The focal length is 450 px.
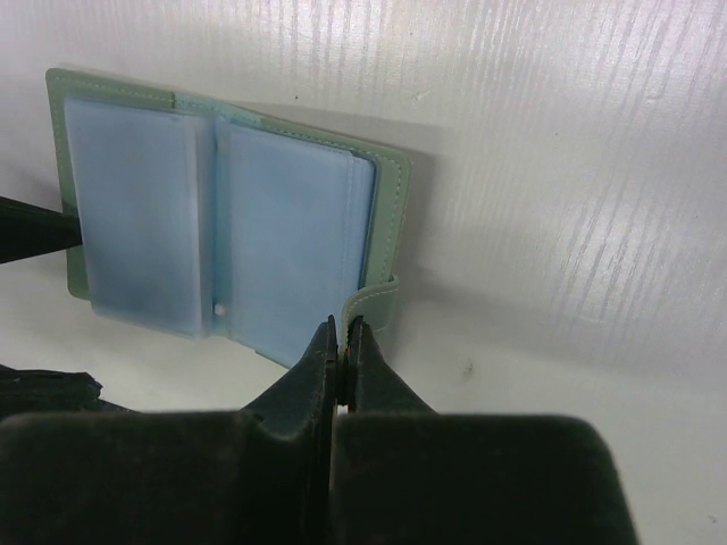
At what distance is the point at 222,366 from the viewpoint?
8.66 inches

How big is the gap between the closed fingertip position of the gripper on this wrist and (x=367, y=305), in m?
0.01

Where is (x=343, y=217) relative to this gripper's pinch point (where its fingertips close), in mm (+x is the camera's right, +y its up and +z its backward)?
(-2, 40, -5)

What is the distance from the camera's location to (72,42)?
17.8cm

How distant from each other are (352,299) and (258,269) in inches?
1.80

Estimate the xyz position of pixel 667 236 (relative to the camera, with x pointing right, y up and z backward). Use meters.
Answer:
(0.097, 0.012, -0.142)

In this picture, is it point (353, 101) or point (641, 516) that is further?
point (641, 516)

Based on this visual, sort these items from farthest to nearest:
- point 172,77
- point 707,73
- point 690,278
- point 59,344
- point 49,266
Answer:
point 59,344 > point 49,266 > point 172,77 > point 690,278 > point 707,73

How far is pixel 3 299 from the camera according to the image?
0.25 m

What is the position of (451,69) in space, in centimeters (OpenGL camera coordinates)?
(2.7, 6.6, -14.2)

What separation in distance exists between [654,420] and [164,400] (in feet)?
0.77

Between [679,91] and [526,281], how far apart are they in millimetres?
72

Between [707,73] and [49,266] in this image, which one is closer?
[707,73]

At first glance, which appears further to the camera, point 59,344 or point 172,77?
point 59,344

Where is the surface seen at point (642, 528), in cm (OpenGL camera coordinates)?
(11.6, -10.7, -18.6)

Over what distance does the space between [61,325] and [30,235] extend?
0.08 m

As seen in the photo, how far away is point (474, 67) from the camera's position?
14.0cm

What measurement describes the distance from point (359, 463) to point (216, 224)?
161 millimetres

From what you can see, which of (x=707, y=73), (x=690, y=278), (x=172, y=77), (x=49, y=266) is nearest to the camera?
(x=707, y=73)

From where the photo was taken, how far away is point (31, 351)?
26.2 cm

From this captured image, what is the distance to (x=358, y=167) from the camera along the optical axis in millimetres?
147

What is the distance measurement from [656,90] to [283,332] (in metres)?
0.15

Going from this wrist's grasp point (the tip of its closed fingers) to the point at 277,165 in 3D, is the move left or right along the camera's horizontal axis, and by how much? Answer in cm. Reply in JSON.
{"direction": "left", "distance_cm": 2.5}

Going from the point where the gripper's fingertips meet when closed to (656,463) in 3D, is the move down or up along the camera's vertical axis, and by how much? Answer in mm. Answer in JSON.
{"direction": "down", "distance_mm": 55}

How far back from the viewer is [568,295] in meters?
0.16

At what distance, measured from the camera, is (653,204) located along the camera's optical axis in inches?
5.50

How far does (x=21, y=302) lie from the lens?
24.7 cm
